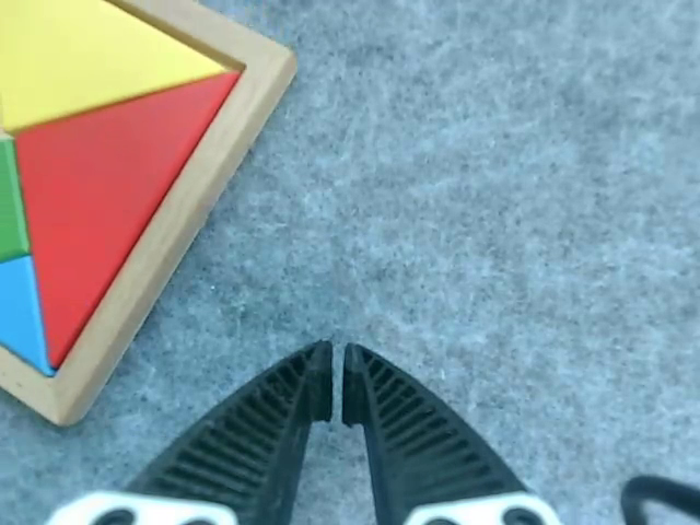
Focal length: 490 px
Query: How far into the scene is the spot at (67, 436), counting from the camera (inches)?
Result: Approximately 5.5 inches
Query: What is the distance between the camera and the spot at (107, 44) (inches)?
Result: Approximately 5.7 inches
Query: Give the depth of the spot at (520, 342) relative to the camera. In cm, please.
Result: Approximately 13.5 centimeters
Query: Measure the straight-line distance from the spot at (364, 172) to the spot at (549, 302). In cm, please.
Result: Approximately 6.4 centimeters
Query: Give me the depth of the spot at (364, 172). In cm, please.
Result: Approximately 14.4 centimeters
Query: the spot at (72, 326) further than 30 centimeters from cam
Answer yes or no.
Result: No
